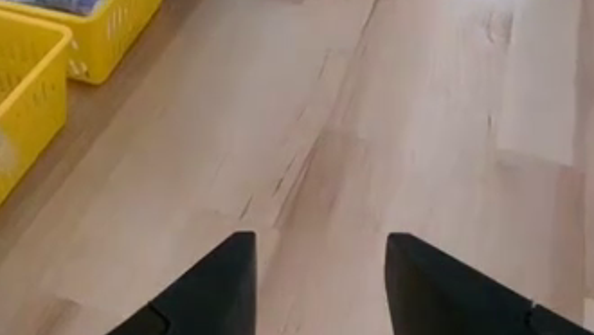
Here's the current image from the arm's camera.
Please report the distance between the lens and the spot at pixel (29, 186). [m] 0.287 m.
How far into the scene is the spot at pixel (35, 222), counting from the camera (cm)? 27.3 cm from the camera.
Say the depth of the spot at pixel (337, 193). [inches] Approximately 11.6 in.
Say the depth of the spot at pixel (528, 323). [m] It's 0.070 m away.
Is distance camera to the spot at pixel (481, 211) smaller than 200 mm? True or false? False
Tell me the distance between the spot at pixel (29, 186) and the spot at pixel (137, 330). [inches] Roughly 9.7 in.
